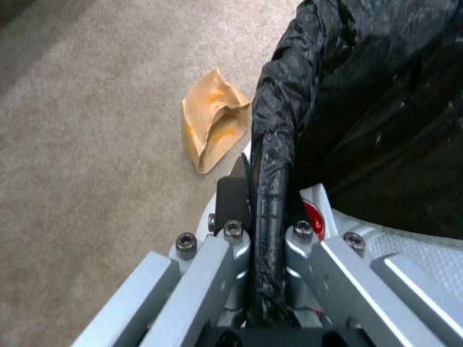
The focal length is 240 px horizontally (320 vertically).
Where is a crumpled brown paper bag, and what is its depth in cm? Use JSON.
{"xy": [211, 125], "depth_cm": 51.4}
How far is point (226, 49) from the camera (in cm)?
65.8
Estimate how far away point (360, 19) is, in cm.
13.1
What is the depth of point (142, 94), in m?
0.55
